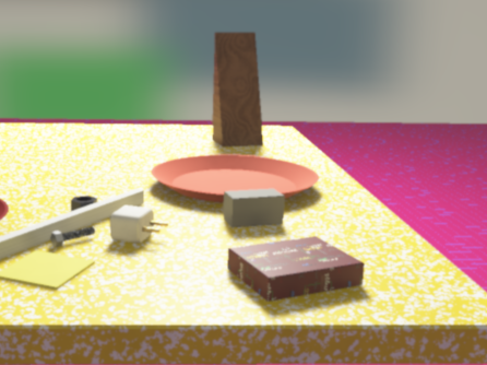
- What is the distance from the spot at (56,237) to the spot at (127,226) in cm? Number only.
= 6
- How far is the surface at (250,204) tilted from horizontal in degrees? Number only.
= 90
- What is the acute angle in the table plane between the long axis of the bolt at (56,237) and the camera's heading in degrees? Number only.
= 44
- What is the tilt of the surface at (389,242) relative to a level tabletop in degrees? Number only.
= 0
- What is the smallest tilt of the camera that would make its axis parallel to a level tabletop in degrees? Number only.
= 15
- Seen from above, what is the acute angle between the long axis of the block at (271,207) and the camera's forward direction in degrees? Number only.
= 69
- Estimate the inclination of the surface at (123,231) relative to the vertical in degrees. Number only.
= 1
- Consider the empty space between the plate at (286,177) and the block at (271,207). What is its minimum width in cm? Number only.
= 2
